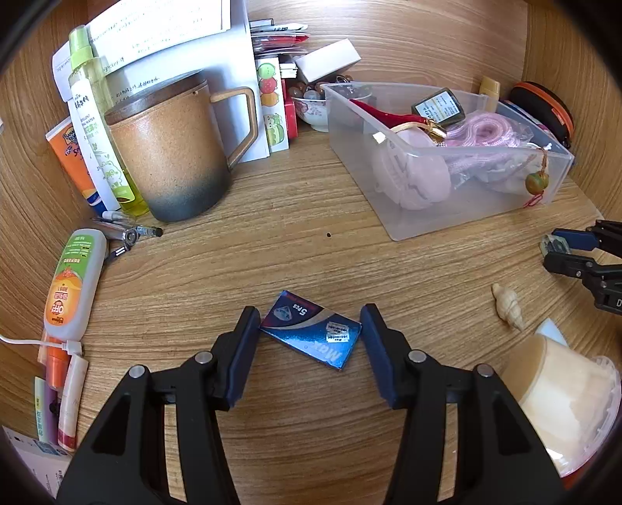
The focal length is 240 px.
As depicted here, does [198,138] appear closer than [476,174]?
No

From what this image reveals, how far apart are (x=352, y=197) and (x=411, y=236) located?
2.38 inches

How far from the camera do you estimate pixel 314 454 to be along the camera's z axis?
83 millimetres

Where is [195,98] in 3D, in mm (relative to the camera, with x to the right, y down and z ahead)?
(-82, -108, 128)

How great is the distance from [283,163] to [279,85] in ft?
0.278

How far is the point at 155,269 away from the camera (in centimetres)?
15.8

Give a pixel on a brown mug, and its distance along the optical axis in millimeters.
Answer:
[167,155], 138 millimeters

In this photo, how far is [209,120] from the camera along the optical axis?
0.153 meters

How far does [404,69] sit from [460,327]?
0.381 meters

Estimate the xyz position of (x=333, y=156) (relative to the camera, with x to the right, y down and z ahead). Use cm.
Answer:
(2.3, -10.1, 23.9)

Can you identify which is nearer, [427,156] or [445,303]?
[427,156]

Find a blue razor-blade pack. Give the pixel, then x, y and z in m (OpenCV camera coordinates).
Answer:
[299,322], at (-0.006, 0.036, 0.119)

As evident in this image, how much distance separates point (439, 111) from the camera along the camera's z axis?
193mm

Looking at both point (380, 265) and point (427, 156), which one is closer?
point (427, 156)

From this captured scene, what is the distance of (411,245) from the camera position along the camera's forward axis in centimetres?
15.9

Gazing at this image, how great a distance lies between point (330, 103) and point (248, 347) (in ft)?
0.679

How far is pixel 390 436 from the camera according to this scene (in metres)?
0.086

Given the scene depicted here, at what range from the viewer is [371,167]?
15.9 cm

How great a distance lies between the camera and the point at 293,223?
178 mm
